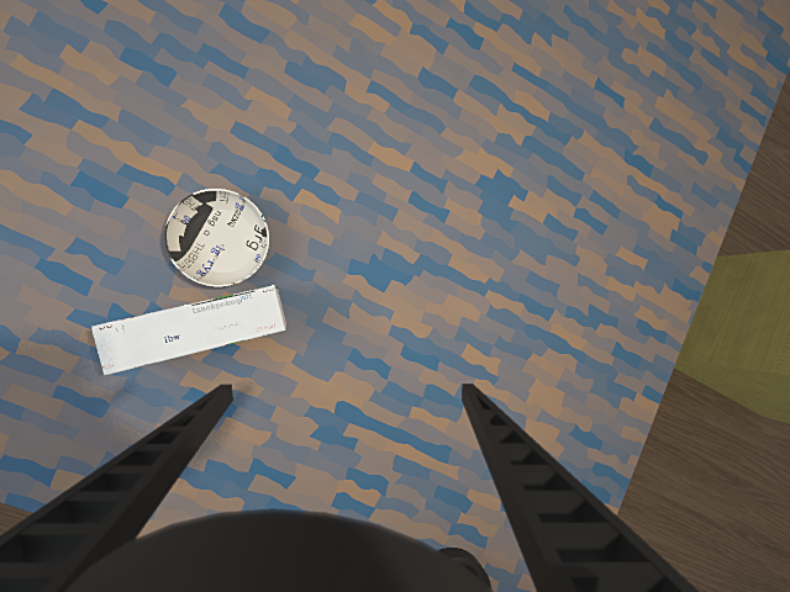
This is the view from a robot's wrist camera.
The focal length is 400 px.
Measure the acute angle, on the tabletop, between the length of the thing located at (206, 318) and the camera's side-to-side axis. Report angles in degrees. 13
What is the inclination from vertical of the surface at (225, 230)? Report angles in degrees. 90
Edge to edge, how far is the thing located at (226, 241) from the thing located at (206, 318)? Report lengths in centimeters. 1.0
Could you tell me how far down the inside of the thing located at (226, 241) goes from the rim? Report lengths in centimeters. 2.3
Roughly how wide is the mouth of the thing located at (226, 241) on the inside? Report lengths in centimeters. 8.5
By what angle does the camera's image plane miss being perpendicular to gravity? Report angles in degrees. 15
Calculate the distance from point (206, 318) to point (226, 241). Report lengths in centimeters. 9.7
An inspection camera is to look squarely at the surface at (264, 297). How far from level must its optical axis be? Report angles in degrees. 90
